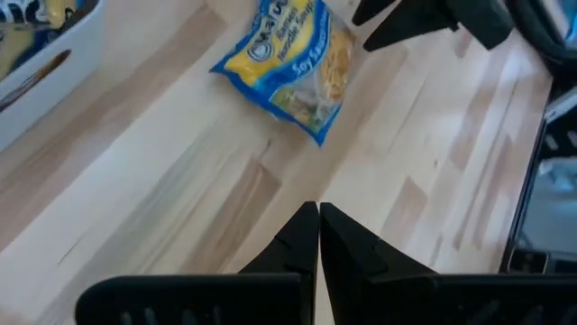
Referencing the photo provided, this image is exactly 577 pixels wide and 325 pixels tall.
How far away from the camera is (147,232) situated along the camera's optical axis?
0.759 feet

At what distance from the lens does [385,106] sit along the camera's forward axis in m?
0.387

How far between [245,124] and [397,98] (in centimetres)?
22.8

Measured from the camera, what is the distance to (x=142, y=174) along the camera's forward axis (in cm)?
23.5

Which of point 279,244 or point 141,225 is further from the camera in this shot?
point 141,225

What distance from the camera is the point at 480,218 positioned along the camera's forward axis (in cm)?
46.3

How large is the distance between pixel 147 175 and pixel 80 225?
0.187 feet

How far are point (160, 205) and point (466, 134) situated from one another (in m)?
0.468

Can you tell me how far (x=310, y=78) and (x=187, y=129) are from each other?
0.122 metres

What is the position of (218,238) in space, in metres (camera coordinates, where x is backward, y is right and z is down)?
(-0.258, -0.064, 0.064)

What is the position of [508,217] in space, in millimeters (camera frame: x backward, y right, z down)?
(-508, 383, 89)

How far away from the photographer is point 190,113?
26.0 centimetres

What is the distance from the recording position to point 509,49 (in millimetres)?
590

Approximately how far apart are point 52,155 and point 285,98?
0.185 m

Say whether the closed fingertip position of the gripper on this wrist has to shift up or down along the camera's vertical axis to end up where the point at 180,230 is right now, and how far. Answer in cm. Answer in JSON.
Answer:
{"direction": "down", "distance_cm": 3.5}

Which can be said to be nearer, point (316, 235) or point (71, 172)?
point (316, 235)

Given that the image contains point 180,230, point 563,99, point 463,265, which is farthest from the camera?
point 563,99

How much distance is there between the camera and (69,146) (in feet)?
0.699

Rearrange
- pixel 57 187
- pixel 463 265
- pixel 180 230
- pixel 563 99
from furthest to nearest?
1. pixel 563 99
2. pixel 463 265
3. pixel 180 230
4. pixel 57 187

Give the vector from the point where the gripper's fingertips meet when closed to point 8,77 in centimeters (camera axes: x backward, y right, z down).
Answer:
(-2.1, -13.8, -5.9)

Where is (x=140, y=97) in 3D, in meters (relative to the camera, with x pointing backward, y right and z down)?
(-0.241, -0.125, -0.057)

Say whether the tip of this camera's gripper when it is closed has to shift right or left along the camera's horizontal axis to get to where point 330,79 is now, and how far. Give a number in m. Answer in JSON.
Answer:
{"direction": "right", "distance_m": 0.028}

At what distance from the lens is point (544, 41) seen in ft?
2.006

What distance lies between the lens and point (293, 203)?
301 millimetres

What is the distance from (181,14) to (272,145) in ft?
0.483

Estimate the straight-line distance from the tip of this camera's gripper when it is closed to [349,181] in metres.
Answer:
0.238
